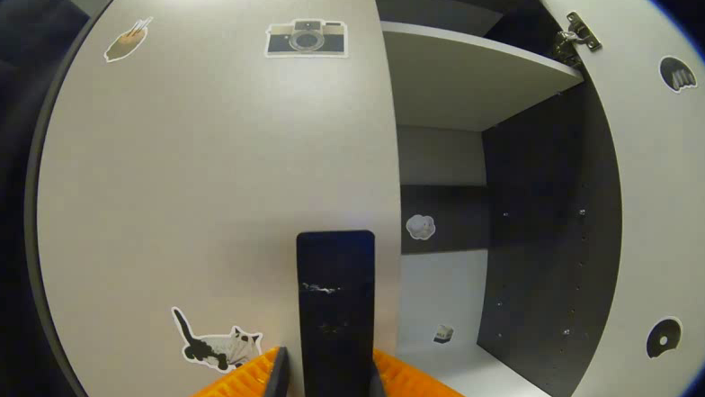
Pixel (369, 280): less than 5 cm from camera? no
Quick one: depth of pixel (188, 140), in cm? 13.3 cm
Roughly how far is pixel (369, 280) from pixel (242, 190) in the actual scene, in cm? 7.9 cm
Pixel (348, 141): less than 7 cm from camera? no
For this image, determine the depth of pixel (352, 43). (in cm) 15.0 cm
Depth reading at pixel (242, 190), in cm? 13.4 cm
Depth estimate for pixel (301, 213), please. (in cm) 13.7 cm
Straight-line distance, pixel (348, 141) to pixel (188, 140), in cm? 8.5 cm
